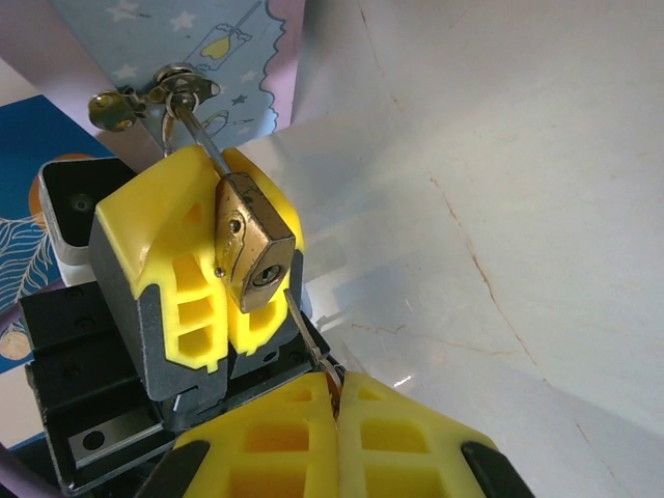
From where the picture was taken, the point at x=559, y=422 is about 0.104m away.
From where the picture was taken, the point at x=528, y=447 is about 0.124m away.
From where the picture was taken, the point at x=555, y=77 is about 0.066m away.
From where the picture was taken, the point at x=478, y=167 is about 0.092m away.
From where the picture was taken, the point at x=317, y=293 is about 0.333m away.
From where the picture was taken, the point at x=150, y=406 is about 0.137m away.
